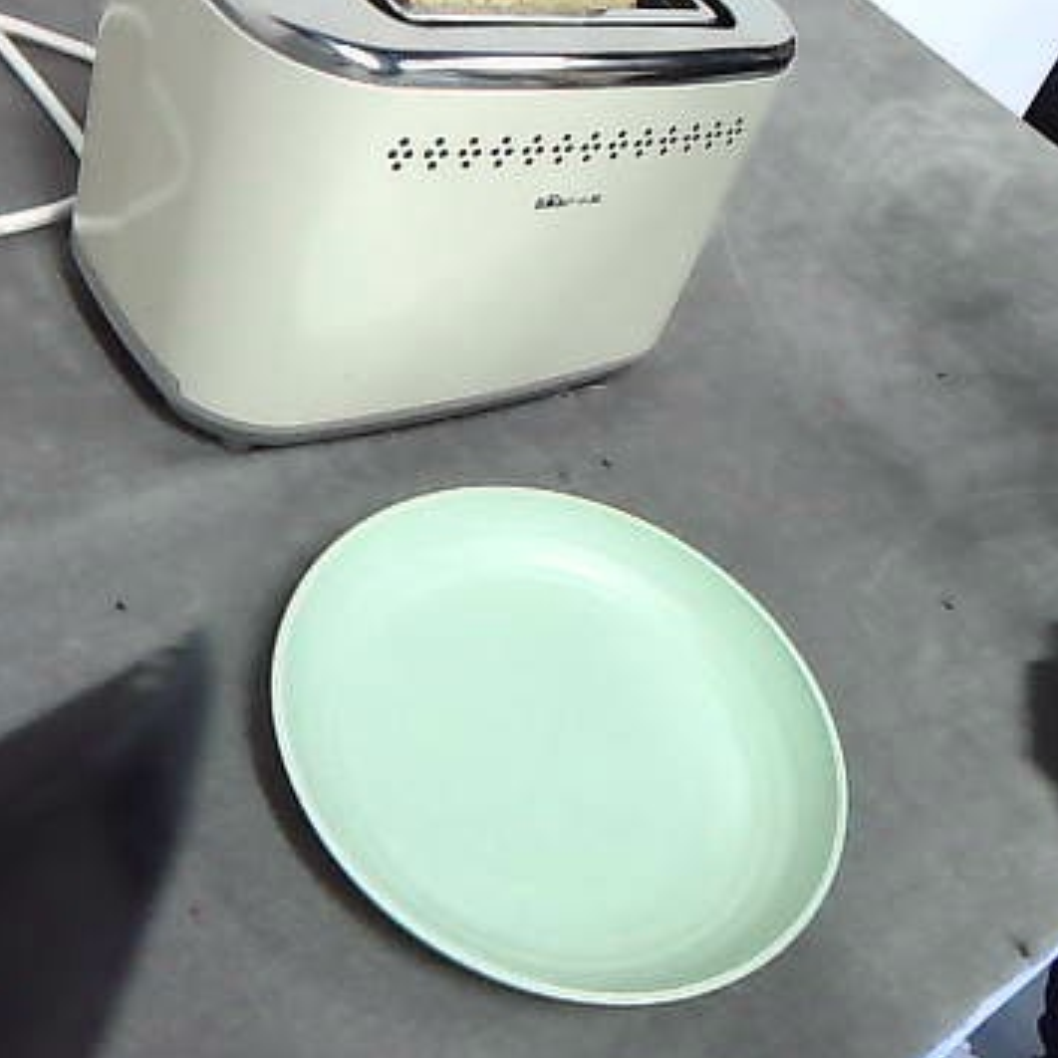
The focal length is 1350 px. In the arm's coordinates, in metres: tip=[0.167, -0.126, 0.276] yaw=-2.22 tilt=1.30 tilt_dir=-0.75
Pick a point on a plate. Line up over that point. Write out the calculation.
Plate: at (563, 748)
Going straight down, the gripper lands: below the picture
Offset right in the picture ≈ 0.071 m
Offset up in the picture ≈ 0.209 m
Picture right, in the arm's axes = (cos(yaw), sin(yaw)) = (cos(-2.22), sin(-2.22)) = (-0.605, -0.797)
Picture up, in the arm's axes = (-sin(yaw), cos(yaw)) = (0.797, -0.605)
Move = offset right × picture right + offset up × picture up = 0.071 × (-0.605, -0.797) + 0.209 × (0.797, -0.605) = (0.124, -0.183) m
Target = tip + move = (0.167, -0.126) + (0.124, -0.183) = (0.291, -0.309) m
Distance to move = √(0.124² + (-0.183)²) = 0.221 m
Lined up before the move (within 0.02 m)? 0.221 ≥ 0.02, so no
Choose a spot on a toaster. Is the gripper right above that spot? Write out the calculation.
Toaster: at (363, 210)
Going straight down, the gripper lands: below the picture
Offset right in the picture ≈ -0.043 m
Offset up in the picture ≈ 0.304 m
Picture right, in the arm's axes = (cos(yaw), sin(yaw)) = (cos(-2.22), sin(-2.22)) = (-0.605, -0.797)
Picture up, in the arm's axes = (-sin(yaw), cos(yaw)) = (0.797, -0.605)
Move = offset right × picture right + offset up × picture up = -0.043 × (-0.605, -0.797) + 0.304 × (0.797, -0.605) = (0.268, -0.150) m
Target = tip + move = (0.167, -0.126) + (0.268, -0.150) = (0.435, -0.276) m
Distance to move = √(0.268² + (-0.150)²) = 0.307 m
Lined up (within 0.02 m)? 0.307 ≥ 0.02, so no
